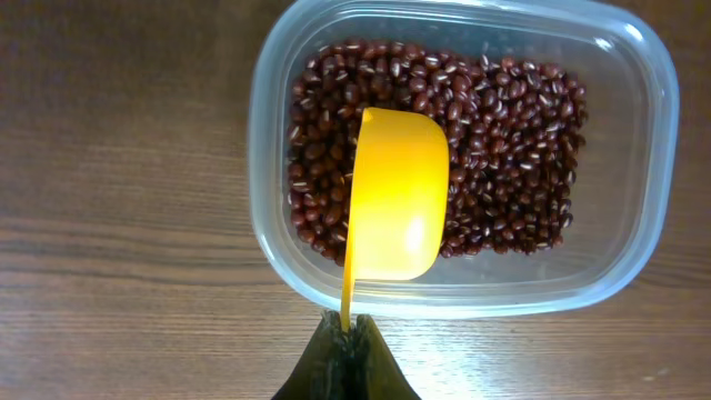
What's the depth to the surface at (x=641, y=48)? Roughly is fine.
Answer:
5 in
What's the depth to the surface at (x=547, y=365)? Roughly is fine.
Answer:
9 in
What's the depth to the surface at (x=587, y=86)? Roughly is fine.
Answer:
7 in
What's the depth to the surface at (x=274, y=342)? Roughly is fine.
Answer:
8 in
